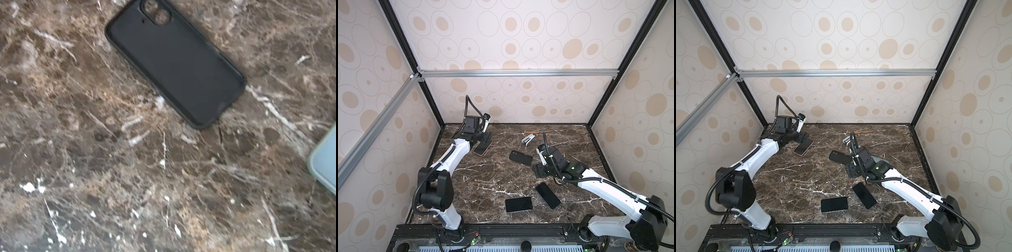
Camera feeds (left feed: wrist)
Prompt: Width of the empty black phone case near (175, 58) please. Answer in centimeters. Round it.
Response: 7 cm.

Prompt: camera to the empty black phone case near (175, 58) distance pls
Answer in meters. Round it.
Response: 0.29 m.

